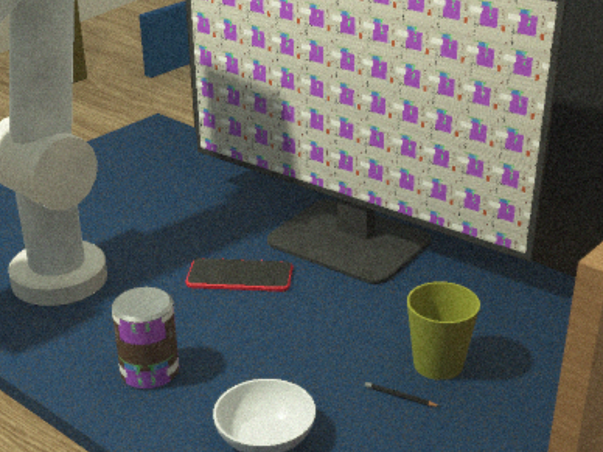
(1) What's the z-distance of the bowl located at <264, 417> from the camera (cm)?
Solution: 120
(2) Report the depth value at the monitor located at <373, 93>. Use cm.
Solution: 140
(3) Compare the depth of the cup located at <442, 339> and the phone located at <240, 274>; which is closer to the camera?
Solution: cup
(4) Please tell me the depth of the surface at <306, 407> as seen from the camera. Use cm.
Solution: 118
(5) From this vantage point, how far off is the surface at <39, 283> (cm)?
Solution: 140
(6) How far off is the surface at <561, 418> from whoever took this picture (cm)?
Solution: 66
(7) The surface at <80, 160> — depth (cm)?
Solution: 135
